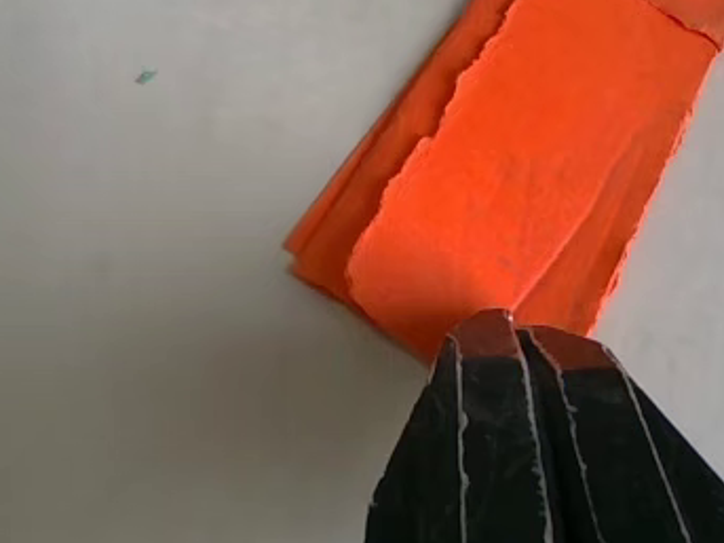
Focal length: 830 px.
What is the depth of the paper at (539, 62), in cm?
13.1
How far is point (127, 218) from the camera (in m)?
0.102
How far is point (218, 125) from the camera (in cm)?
10.9
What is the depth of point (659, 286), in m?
0.122
